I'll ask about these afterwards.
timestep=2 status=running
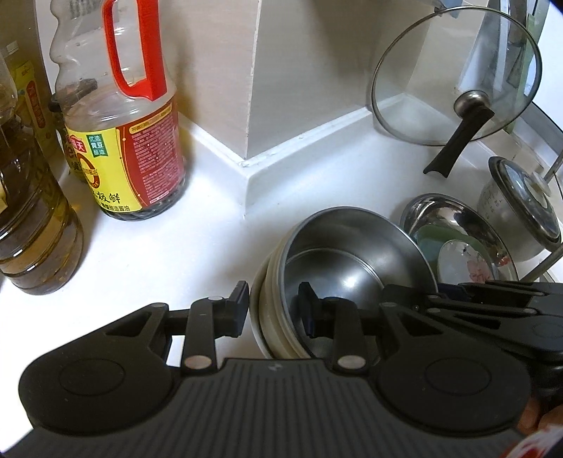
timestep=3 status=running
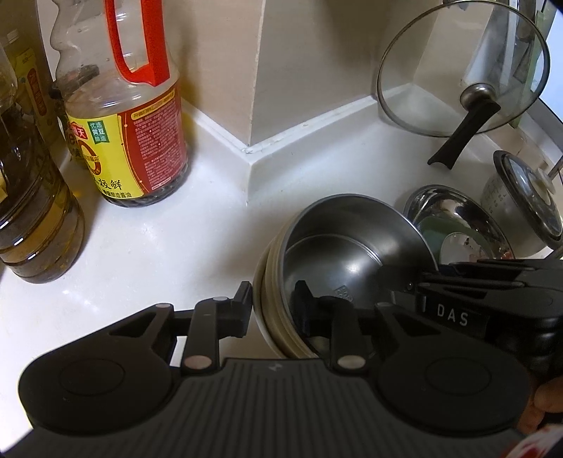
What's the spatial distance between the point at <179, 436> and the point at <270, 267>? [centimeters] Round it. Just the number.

10

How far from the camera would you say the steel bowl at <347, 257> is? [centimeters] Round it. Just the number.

19

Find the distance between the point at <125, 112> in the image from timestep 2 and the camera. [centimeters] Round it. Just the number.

17

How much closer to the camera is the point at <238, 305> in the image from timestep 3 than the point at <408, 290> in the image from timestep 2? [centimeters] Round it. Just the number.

5

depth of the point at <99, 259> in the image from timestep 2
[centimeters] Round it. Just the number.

22

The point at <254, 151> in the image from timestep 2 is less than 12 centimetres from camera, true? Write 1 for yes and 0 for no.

0

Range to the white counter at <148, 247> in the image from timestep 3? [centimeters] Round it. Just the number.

23

